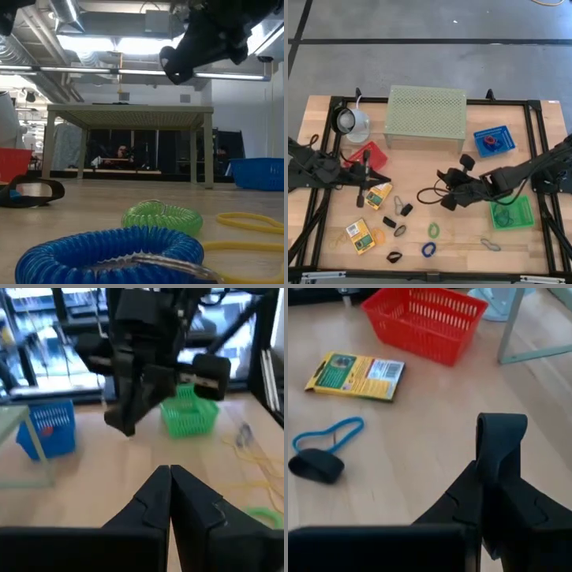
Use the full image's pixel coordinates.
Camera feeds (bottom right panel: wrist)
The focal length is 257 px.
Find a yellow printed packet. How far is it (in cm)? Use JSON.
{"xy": [356, 373], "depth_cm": 33.0}
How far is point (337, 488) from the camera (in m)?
0.252
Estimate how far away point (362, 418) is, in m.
0.303
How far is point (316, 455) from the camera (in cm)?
24.7
